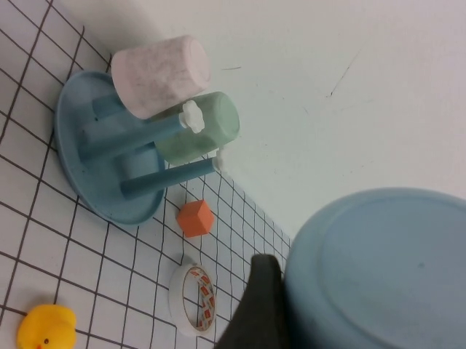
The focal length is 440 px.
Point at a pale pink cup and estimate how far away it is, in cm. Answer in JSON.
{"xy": [161, 73], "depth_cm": 45.6}
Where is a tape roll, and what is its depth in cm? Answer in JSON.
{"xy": [193, 298], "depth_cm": 61.2}
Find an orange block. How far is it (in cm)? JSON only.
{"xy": [194, 219], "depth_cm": 61.8}
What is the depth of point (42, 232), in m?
0.410
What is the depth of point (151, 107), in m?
0.481
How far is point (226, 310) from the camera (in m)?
0.696
